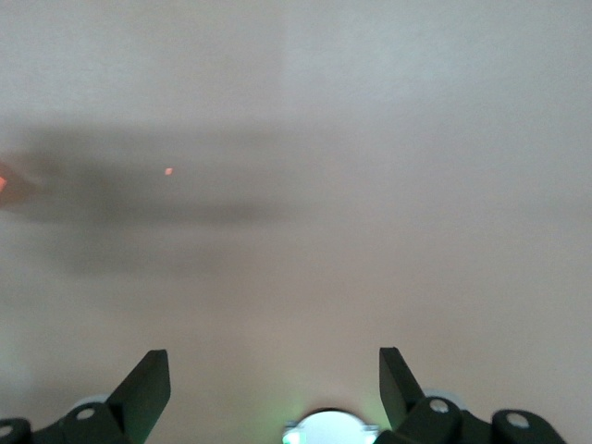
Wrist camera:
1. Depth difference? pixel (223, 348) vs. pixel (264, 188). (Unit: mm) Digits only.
113
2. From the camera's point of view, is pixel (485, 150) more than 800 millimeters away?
no
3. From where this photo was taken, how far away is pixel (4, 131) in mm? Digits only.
560
